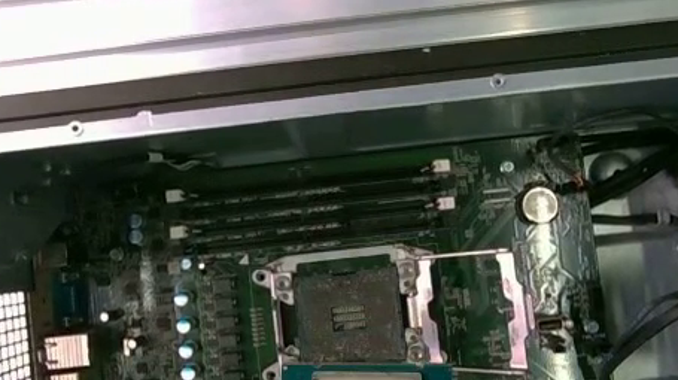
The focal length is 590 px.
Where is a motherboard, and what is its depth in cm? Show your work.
Location: (204, 279)
Endpoints: (47, 337), (602, 318)
Apparent size = √((602 - 47)² + (337 - 318)²) = 555 px
True size ≈ 30.1 cm
Depth = focal length · true size / apparent size = 590 · 30.1 / 555 = 32.0 cm
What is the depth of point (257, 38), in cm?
36.4
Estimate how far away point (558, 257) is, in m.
0.333
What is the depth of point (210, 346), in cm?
33.1
